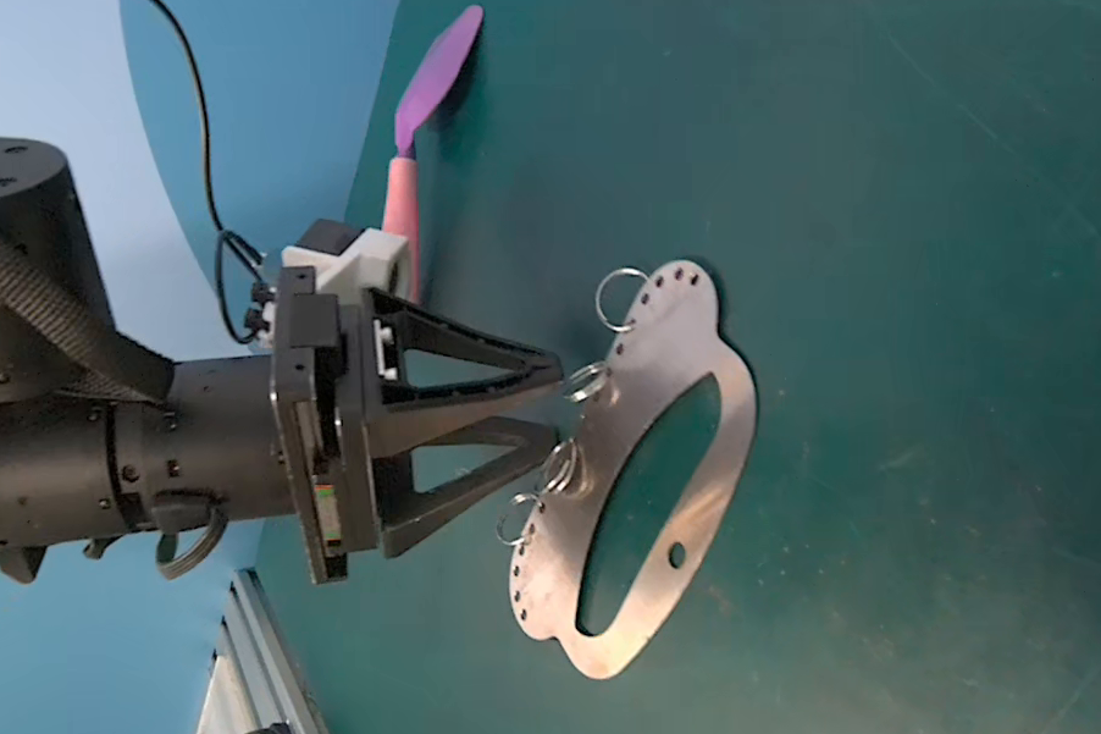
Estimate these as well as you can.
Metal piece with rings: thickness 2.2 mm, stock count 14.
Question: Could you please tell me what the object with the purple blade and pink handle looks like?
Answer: It looks like a spatula or a cake server.

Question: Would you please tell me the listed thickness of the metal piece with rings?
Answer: The listed thickness of the metal piece is 2.2 mm.

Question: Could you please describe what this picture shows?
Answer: A black robotic gripper is positioned beside a flat silver metal piece with several rings attached, on a green surface with a purple and pink utensil lying nearby.

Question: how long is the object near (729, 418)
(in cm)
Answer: ~12.8 cm

